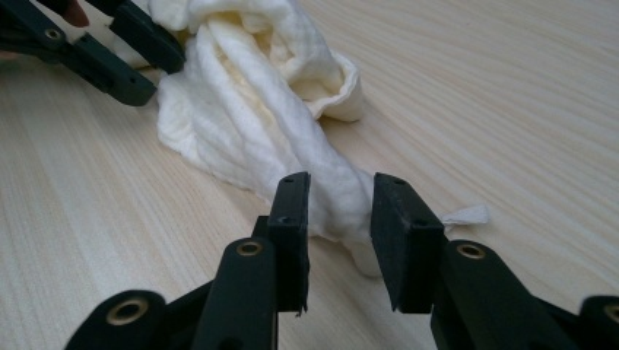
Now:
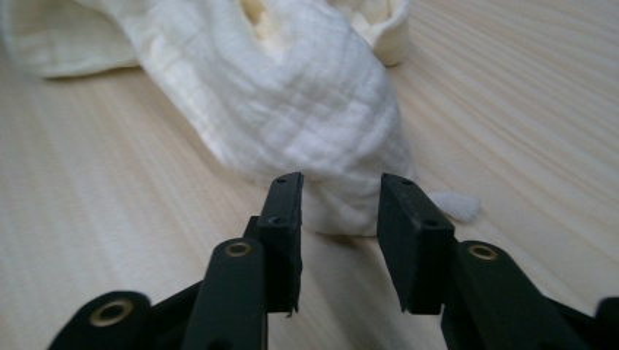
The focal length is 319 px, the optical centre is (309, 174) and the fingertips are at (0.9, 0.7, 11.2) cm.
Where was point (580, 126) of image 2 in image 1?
[520, 164]
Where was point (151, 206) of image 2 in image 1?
[140, 243]
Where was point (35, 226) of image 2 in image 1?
[35, 264]
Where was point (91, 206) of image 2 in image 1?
[86, 244]
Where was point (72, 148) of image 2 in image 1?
[71, 191]
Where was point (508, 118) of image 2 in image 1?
[457, 158]
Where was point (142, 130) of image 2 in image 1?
[135, 174]
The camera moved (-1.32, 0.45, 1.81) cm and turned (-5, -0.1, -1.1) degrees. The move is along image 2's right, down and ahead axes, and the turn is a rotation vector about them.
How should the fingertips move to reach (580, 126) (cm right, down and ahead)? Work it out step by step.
Match in image 1: (520, 164)
Lens distortion: small
Without the rotation = (520, 164) rotated by (5, 0.1, 1.1) degrees = (522, 140)
Parallax in x = 522 − 580 = -58 px
Pixels from centre = 522 − 309 = 213 px
Depth = (focal length × move right − pixels from centre × move ahead) ÷ parallax = (319 × (-1.32) − 213 × 1.81) ÷ (-58) = (-421.08 − 385.53) ÷ (-58) = -806.61 ÷ (-58) = 13.9 cm
Right of the camera ≈ 12.0 cm
Down from the camera ≈ -2.2 cm
From the fingertips = (right, down, depth) − fingertips = (12.0, -2.2, 13.9) − (0.9, 0.7, 11.2) = (11.1, -2.9, 2.7) cm
Is that point where the fingertips would close? no
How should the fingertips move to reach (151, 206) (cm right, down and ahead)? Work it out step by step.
Match in image 1: (140, 243)
Lens distortion: small
Without the rotation = (140, 243) rotated by (5, 0.1, 1.1) degrees = (142, 211)
Parallax in x = 142 − 151 = -9 px, too small to triangulate
Depth by eye ≈ 13.1 cm
Right of the camera = (x − centre x) × depth ÷ focal length = (151 − 309) × 13.1 ÷ 319 = -6.5 cm
Down from the camera = (y − centre y) × depth ÷ focal length = (206 − 174) × 13.1 ÷ 319 = 1.3 cm
From the fingertips = (right, down, depth) − fingertips = (-6.5, 1.3, 13.1) − (0.9, 0.7, 11.2) = (-7.4, 0.6, 1.9) cm
Is that point where the fingertips would close? no
